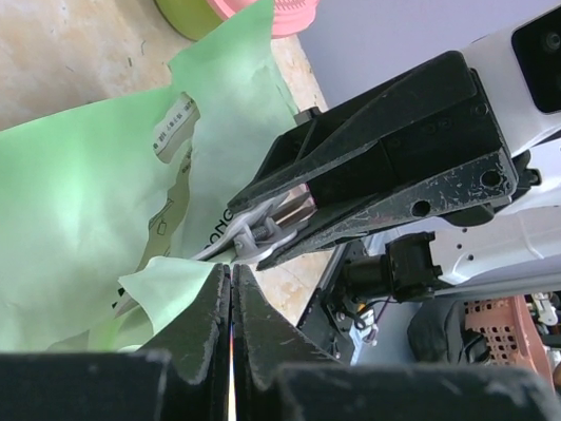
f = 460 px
more distant of the spot at pixel (130,49) / the spot at pixel (508,31): The spot at pixel (130,49)
depth of the spot at pixel (294,231): 0.214 metres
camera-to-spot at pixel (310,289) distance: 0.616 metres
